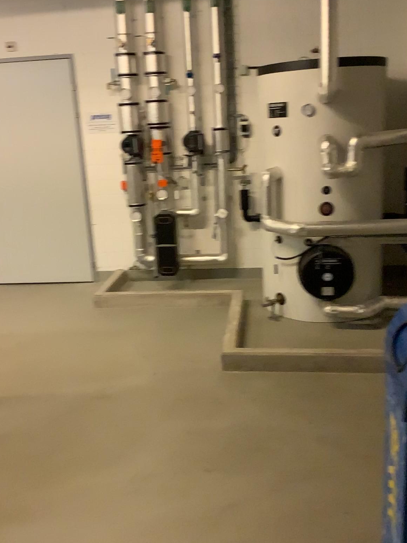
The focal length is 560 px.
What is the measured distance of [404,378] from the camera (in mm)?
1570

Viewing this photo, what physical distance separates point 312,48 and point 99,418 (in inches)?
108

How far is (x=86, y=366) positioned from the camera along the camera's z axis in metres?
3.85

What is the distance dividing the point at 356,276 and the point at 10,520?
2954 millimetres

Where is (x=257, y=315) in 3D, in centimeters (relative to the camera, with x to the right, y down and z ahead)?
(43, 35, 449)

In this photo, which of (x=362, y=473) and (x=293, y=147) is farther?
(x=293, y=147)

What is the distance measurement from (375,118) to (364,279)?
1.21m

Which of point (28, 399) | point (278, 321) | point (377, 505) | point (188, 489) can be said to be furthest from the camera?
point (278, 321)

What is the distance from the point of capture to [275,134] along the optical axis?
13.6ft

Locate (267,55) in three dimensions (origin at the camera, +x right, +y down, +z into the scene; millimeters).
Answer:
(464, -1554, 3961)

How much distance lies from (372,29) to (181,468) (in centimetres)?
337

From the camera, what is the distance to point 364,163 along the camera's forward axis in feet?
12.8

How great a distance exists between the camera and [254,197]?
14.3 feet

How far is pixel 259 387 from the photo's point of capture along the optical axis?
11.3 feet

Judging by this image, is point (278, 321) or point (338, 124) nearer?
point (338, 124)

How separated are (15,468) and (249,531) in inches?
47.3

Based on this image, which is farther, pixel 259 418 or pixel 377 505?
pixel 259 418

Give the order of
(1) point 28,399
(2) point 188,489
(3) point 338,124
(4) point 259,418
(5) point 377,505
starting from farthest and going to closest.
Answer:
(3) point 338,124, (1) point 28,399, (4) point 259,418, (2) point 188,489, (5) point 377,505

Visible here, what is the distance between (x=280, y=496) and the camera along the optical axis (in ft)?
8.14

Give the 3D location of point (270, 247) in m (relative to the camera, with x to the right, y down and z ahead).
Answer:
(0.54, -0.19, 4.52)

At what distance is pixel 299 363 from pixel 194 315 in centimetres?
131

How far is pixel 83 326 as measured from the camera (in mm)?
4559

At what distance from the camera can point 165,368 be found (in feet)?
12.4
